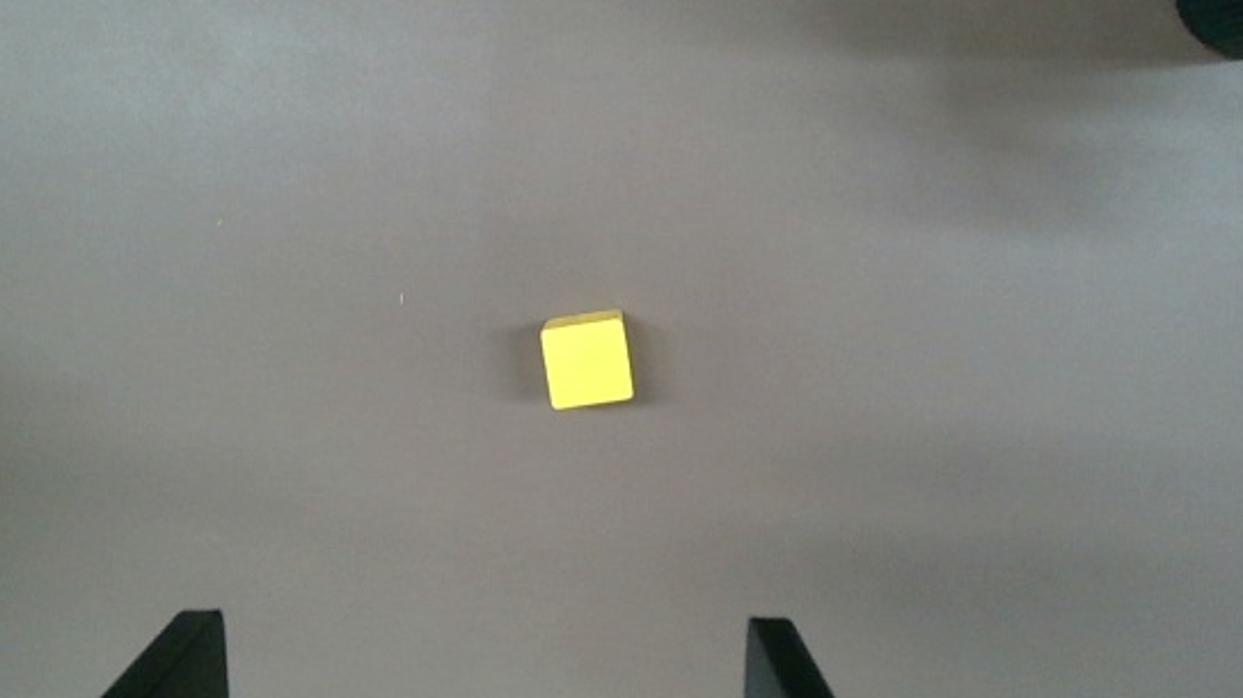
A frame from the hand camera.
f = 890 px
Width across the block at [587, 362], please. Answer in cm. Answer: 5.3 centimeters
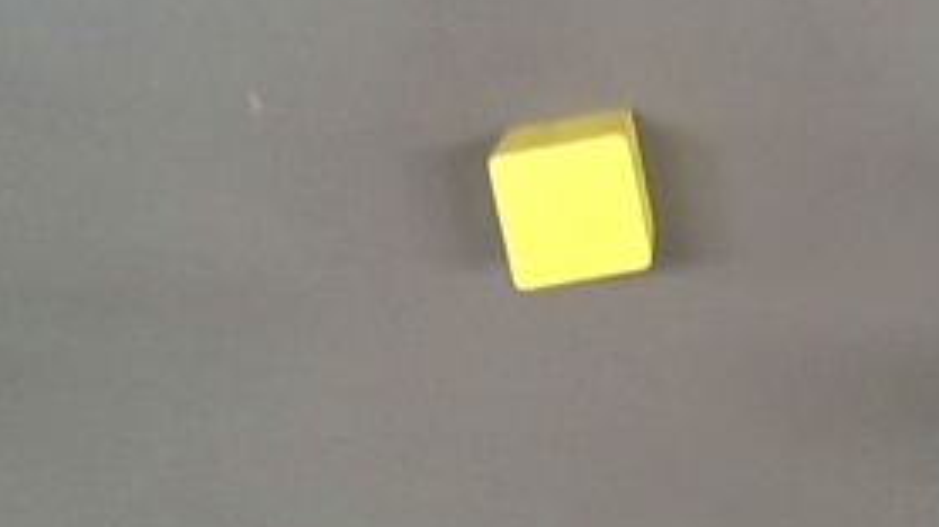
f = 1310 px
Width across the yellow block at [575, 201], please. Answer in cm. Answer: 5.3 centimeters
